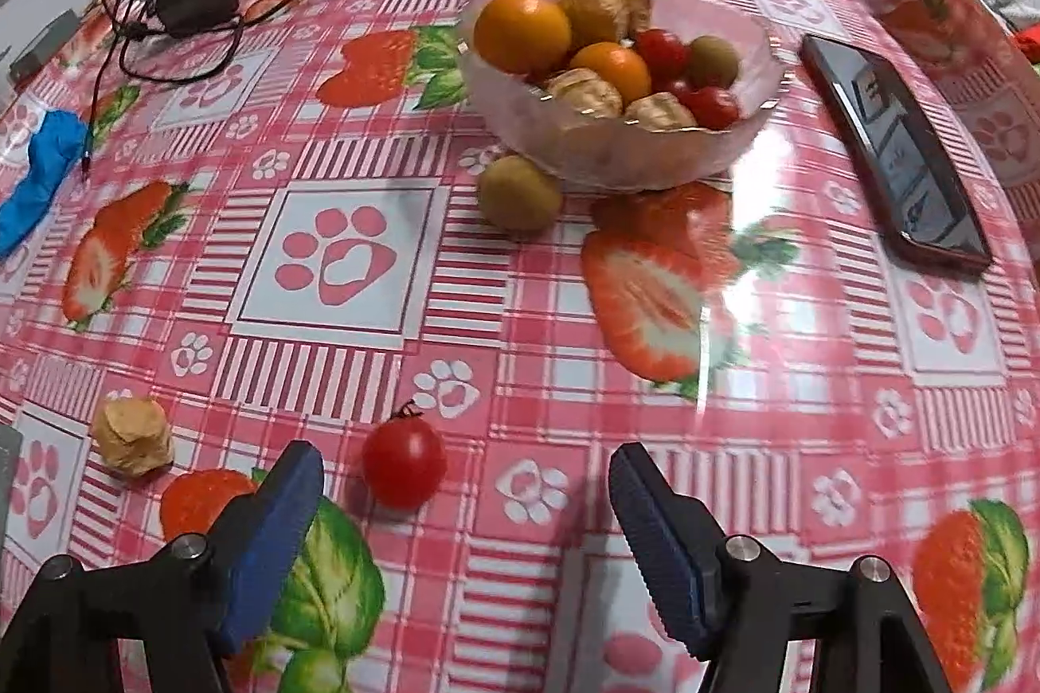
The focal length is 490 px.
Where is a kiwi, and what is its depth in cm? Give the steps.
Position in the image: (521, 193)
Edges: (481, 172), (555, 224)
Apparent size = sqrt((555 - 481)**2 + (224 - 172)**2) = 90 px
Actual size ~ 3.0 cm
Depth = focal length * actual size / apparent size = 490 * 3.0 / 90 = 16.3 cm
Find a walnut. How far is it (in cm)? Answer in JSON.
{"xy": [132, 436], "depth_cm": 12.8}
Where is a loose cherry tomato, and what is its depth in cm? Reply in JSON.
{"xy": [403, 464], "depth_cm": 11.9}
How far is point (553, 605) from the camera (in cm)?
11.2
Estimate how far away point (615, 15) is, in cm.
15.9
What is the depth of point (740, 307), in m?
0.144
